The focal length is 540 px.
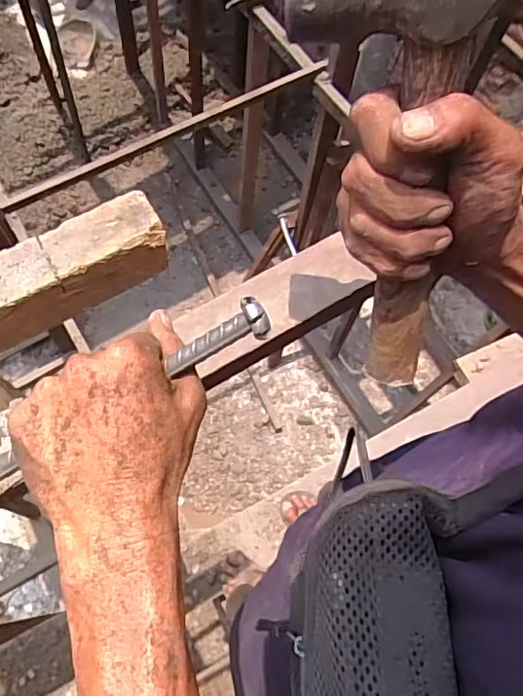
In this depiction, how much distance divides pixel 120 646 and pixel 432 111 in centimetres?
27.3

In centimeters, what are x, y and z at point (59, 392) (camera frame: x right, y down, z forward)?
(-9.9, 2.2, 25.7)

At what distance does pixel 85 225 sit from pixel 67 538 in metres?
0.256

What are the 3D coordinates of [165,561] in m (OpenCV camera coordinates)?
(-0.046, 0.099, 0.252)

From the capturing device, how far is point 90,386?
0.255 m

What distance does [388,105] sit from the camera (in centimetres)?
25.9

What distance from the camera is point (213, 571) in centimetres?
136.1

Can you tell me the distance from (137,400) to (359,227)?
147mm

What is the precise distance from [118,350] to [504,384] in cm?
150.9

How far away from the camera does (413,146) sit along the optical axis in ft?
0.821

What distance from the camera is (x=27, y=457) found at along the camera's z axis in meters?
0.258

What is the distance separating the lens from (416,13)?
0.230 m

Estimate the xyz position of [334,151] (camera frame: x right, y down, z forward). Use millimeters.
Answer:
(319, -894, 2487)

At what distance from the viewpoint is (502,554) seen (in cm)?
23.1

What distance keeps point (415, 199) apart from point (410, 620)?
0.637ft

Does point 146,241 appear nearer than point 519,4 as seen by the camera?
No

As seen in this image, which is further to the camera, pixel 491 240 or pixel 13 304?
pixel 13 304

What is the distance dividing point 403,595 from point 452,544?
37mm

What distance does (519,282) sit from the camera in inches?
13.73

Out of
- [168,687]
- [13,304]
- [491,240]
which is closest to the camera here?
[168,687]

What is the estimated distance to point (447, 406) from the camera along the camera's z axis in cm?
160.1

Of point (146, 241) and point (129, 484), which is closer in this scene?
point (129, 484)

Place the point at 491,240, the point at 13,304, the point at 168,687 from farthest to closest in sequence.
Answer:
the point at 13,304 > the point at 491,240 > the point at 168,687
